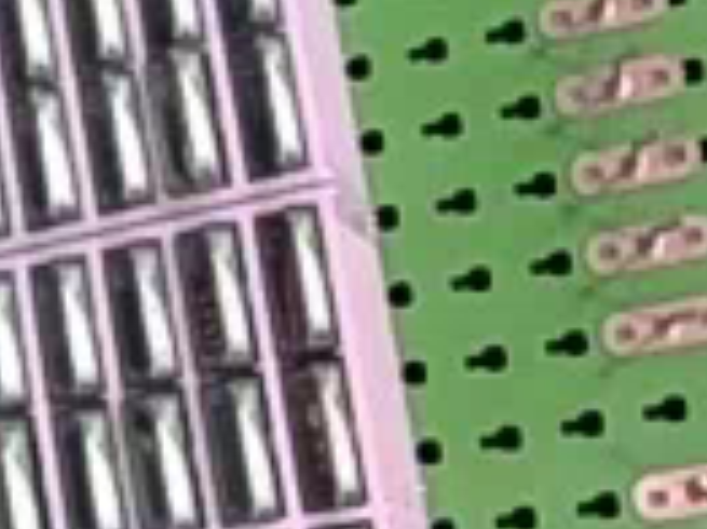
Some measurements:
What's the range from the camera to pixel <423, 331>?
73.5 cm
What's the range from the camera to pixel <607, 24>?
74.1 cm
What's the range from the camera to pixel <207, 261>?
60.3 cm
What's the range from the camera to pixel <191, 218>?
60.9 cm
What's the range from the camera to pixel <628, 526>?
69.6 cm
